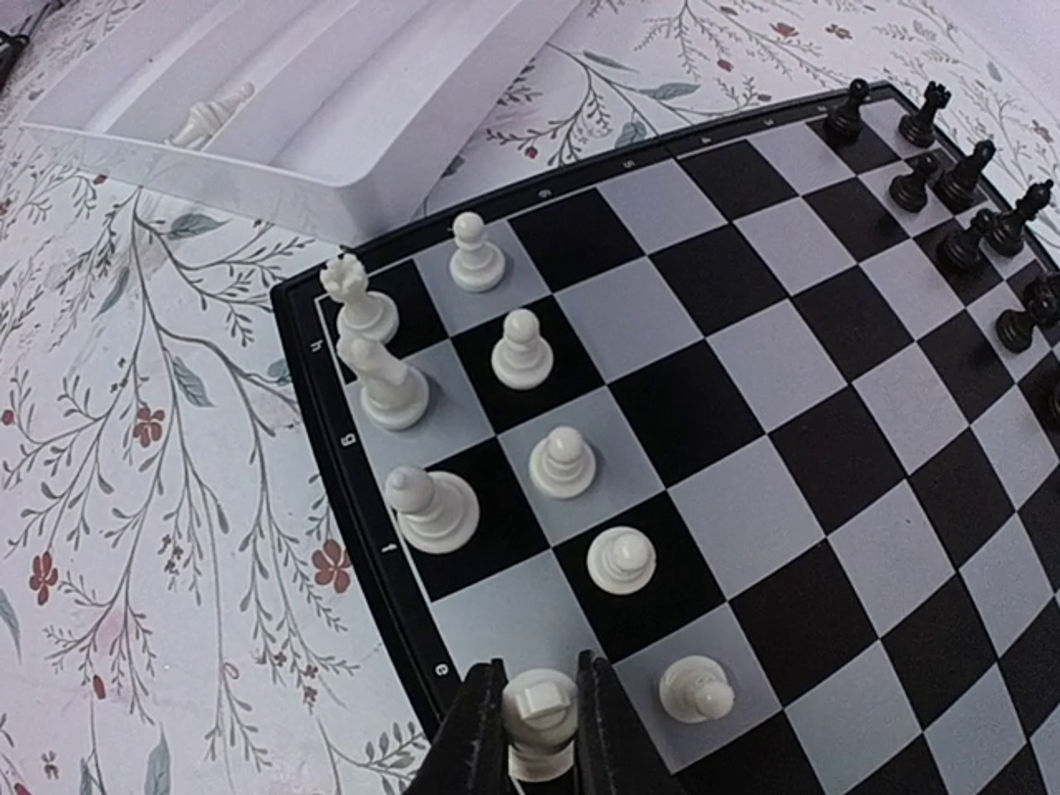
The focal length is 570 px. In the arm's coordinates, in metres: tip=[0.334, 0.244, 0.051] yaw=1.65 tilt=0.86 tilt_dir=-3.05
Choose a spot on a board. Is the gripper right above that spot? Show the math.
Board: pixel (800, 401)
Where the gripper would land: (541, 671)
Gap right in the image ≈ 0.073 m
Gap up in the image ≈ 0.063 m
Image right, in the arm's axes = (cos(yaw), sin(yaw)) = (cos(1.65), sin(1.65)) = (-0.079, 0.997)
Image up, in the arm's axes = (-sin(yaw), cos(yaw)) = (-0.997, -0.079)
Move = gap right × image right + gap up × image up = 0.073 × (-0.079, 0.997) + 0.063 × (-0.997, -0.079) = (-0.069, 0.068) m
Target = tip + move = (0.334, 0.244) + (-0.069, 0.068) = (0.265, 0.312) m
Length of the move = √((-0.069)² + 0.068²) = 0.097 m
Lined up (within 0.02 m)? 0.097 ≥ 0.02, so no
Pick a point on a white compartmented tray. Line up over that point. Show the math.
White compartmented tray: pixel (376, 90)
Where the gripper would land: (541, 671)
Gap right in the image ≈ -0.067 m
Gap up in the image ≈ 0.226 m
Image right, in the arm's axes = (cos(yaw), sin(yaw)) = (cos(1.65), sin(1.65)) = (-0.079, 0.997)
Image up, in the arm's axes = (-sin(yaw), cos(yaw)) = (-0.997, -0.079)
Move = gap right × image right + gap up × image up = -0.067 × (-0.079, 0.997) + 0.226 × (-0.997, -0.079) = (-0.220, -0.085) m
Target = tip + move = (0.334, 0.244) + (-0.220, -0.085) = (0.114, 0.159) m
Length of the move = √((-0.220)² + (-0.085)²) = 0.236 m
Already lined up (within 0.02 m)? 0.236 ≥ 0.02, so no
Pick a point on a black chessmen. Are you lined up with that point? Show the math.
Black chessmen: pixel (918, 125)
Where the gripper would land: (541, 671)
Gap right in the image ≈ 0.164 m
Gap up in the image ≈ 0.182 m
Image right, in the arm's axes = (cos(yaw), sin(yaw)) = (cos(1.65), sin(1.65)) = (-0.079, 0.997)
Image up, in the arm's axes = (-sin(yaw), cos(yaw)) = (-0.997, -0.079)
Move = gap right × image right + gap up × image up = 0.164 × (-0.079, 0.997) + 0.182 × (-0.997, -0.079) = (-0.194, 0.149) m
Target = tip + move = (0.334, 0.244) + (-0.194, 0.149) = (0.140, 0.393) m
Length of the move = √((-0.194)² + 0.149²) = 0.245 m
Lined up (within 0.02 m)? 0.245 ≥ 0.02, so no
